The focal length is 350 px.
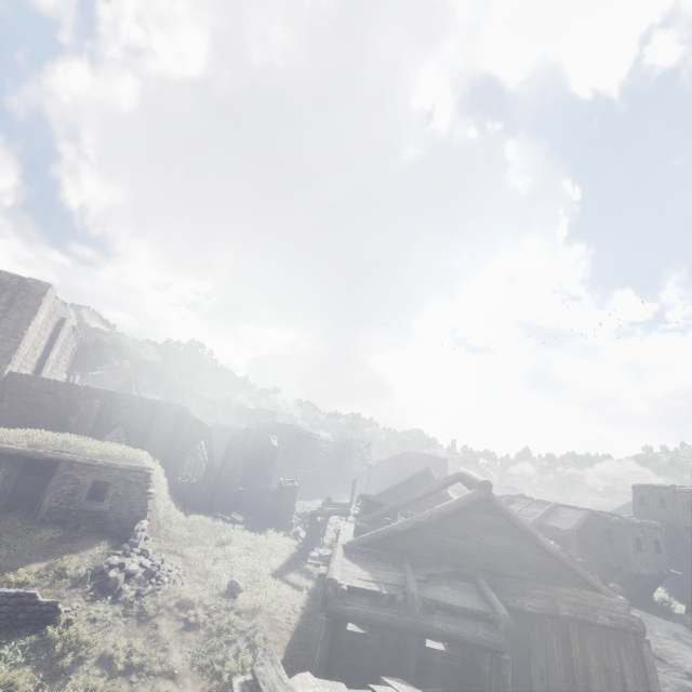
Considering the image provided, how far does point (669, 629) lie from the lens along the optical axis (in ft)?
58.1

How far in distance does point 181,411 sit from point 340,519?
22.7 meters

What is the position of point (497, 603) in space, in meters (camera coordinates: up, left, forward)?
(-6.89, -4.06, 9.25)

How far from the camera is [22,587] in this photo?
35.9ft

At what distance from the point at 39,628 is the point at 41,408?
1641 cm

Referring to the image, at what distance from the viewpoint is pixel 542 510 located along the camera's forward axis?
27234mm

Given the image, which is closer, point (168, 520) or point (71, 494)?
point (71, 494)

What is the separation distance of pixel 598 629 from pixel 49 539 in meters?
19.2

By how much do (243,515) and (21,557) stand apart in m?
13.9

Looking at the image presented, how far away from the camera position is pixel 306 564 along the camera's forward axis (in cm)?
1917

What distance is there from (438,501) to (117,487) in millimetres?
19556

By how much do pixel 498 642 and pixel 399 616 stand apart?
2475 millimetres

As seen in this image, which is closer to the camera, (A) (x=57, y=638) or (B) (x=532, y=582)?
(A) (x=57, y=638)

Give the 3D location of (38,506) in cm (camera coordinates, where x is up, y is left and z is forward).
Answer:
(-671, 1286, 1447)

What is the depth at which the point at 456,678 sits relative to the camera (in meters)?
10.1

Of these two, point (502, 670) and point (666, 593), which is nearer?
point (502, 670)

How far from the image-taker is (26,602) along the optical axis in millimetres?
9742

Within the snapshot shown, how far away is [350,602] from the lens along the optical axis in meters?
9.07

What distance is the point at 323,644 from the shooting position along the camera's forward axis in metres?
8.73

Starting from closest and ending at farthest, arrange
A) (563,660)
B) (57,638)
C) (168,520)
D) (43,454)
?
(57,638) → (563,660) → (43,454) → (168,520)

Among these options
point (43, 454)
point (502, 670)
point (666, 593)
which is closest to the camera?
point (502, 670)

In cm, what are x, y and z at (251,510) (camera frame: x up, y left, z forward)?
(-1223, 702, 2567)

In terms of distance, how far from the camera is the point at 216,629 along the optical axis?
11.4m
